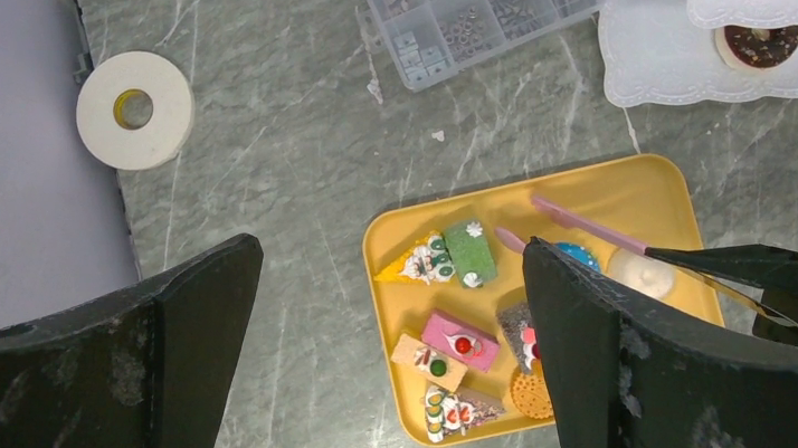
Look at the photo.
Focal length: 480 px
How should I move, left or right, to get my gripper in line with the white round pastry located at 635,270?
right
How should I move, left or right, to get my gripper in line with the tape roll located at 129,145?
left
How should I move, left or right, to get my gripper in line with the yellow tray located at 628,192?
right
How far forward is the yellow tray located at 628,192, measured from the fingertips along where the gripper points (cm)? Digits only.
20.6
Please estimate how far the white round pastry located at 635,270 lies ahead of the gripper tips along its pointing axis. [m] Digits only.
0.134
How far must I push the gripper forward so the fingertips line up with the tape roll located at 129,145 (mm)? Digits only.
253
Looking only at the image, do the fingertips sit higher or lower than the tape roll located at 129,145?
lower
